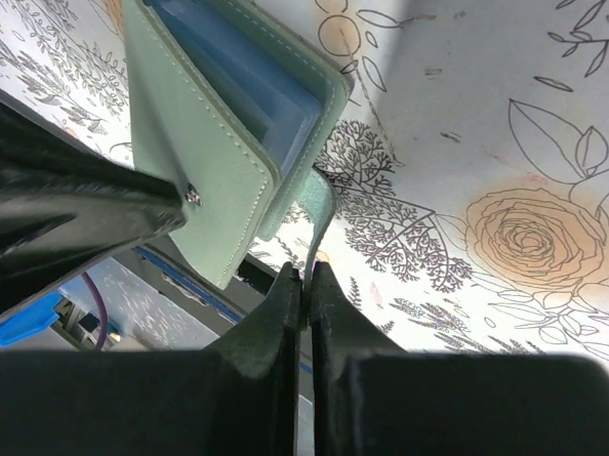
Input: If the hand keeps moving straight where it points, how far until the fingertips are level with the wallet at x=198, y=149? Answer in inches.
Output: 0.7 in
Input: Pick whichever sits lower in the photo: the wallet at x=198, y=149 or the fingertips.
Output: the fingertips
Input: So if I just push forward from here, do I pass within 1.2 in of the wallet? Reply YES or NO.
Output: NO
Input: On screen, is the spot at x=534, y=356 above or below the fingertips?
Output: below
